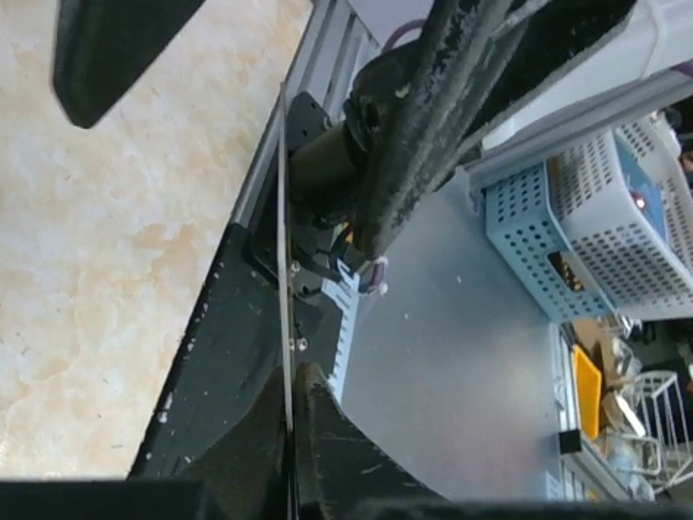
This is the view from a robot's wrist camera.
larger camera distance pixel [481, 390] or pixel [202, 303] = Pixel [481, 390].
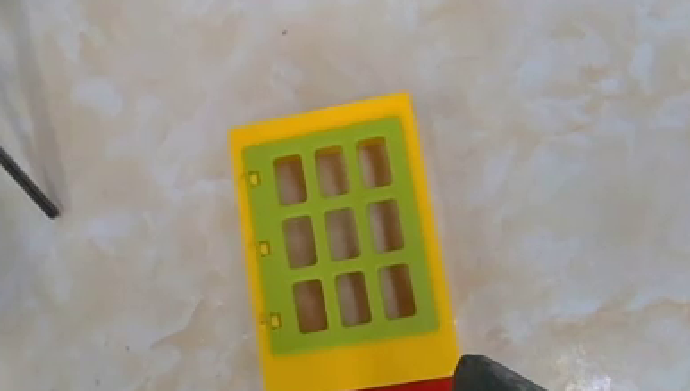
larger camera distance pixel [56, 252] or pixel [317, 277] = Pixel [56, 252].
